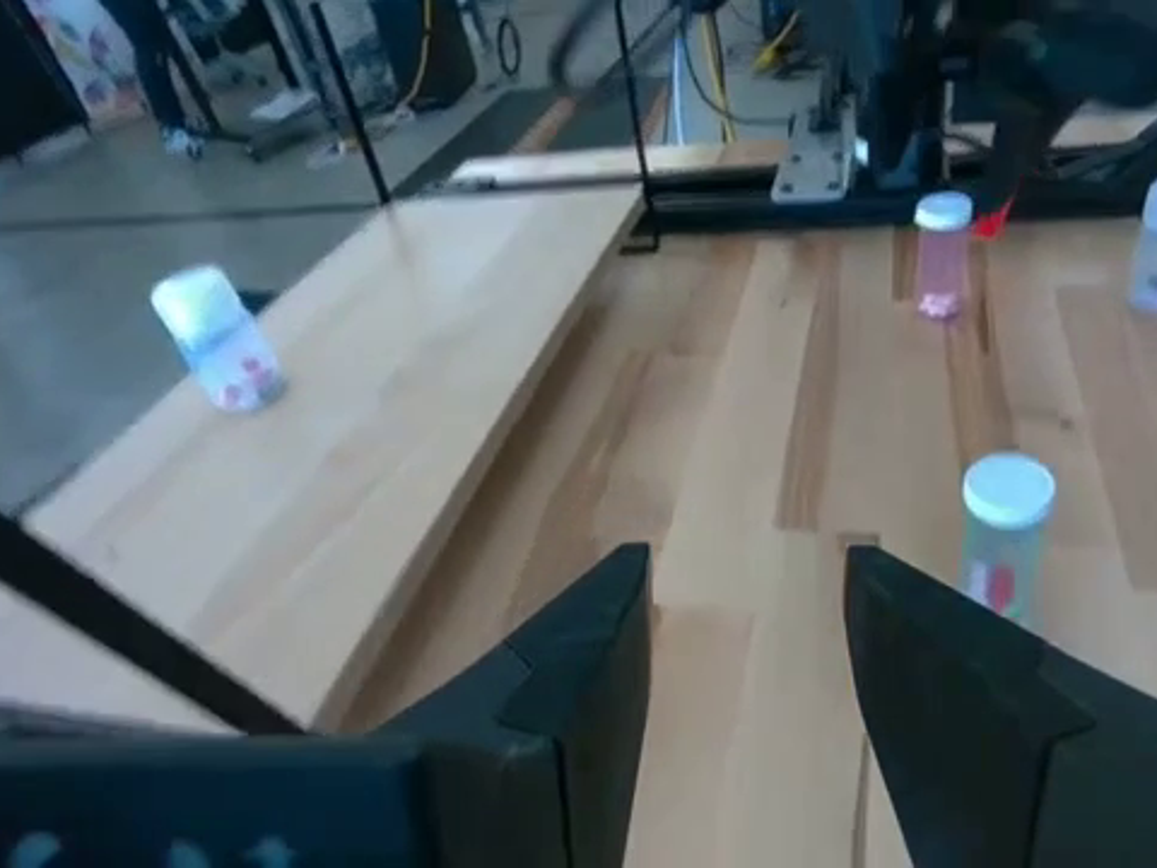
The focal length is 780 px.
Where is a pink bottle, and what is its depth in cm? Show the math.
Location: (943, 215)
Edges: (944, 194), (944, 319)
Size in pixels = 319 - 194 = 125 px
Actual size ≈ 6.6 cm
Distance from the camera = focal length × actual size / size in pixels = 780 × 6.6 / 125 = 41.2 cm
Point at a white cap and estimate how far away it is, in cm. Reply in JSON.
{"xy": [1006, 483], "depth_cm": 23.9}
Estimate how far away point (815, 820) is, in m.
0.228
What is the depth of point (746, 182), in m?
0.562
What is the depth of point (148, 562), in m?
0.298
